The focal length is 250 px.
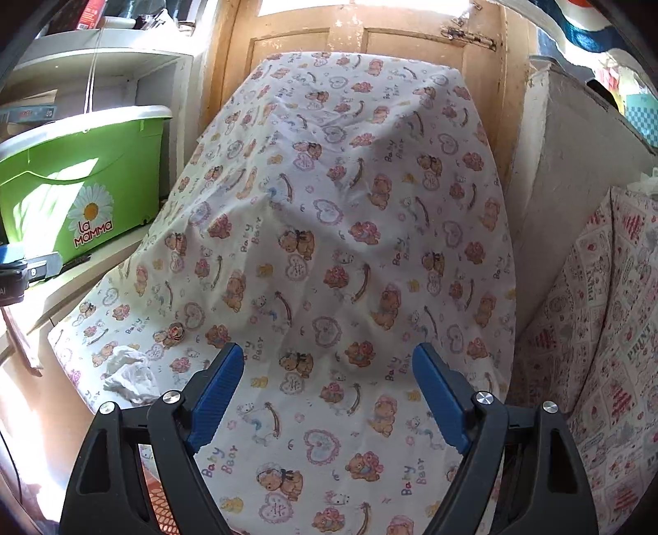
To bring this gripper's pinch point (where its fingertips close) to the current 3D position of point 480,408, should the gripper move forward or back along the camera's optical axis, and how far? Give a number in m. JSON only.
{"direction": "back", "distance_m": 0.067}

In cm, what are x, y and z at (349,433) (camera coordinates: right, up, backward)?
(2.0, -14.5, -20.1)

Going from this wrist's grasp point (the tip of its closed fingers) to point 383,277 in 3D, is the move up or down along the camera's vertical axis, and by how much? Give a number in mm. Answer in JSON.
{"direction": "up", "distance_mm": 36}

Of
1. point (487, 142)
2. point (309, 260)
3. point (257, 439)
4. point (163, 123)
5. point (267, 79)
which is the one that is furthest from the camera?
point (163, 123)

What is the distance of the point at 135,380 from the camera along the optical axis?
0.193 meters

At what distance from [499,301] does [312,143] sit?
32.4cm

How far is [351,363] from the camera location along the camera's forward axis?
26.3 cm

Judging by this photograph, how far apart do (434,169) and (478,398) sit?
0.996ft

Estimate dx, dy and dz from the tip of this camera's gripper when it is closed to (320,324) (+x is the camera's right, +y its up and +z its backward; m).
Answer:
(-0.010, -0.014, -0.139)

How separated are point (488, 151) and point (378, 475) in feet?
1.381

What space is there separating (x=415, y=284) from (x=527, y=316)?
29.6cm

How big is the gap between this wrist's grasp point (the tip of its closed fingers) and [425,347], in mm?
50

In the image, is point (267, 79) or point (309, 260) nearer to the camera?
point (309, 260)

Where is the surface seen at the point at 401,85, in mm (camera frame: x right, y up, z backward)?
(116, 304, -304)

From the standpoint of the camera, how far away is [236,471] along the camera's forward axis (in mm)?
153

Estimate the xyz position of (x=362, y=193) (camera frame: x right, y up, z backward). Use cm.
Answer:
(3.7, 9.2, -26.7)

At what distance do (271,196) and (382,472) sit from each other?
28.4 centimetres

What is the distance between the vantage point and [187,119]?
0.419 m

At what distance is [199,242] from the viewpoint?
0.910 ft

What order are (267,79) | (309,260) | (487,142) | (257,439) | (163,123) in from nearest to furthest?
(257,439)
(309,260)
(487,142)
(267,79)
(163,123)

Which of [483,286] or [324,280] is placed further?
[483,286]

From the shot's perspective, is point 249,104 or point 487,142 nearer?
point 487,142

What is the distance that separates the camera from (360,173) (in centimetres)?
27.0

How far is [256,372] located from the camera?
250 millimetres

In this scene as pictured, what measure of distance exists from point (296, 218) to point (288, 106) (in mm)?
210

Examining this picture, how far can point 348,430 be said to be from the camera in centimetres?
20.4

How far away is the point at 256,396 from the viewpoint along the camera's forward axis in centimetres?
22.4
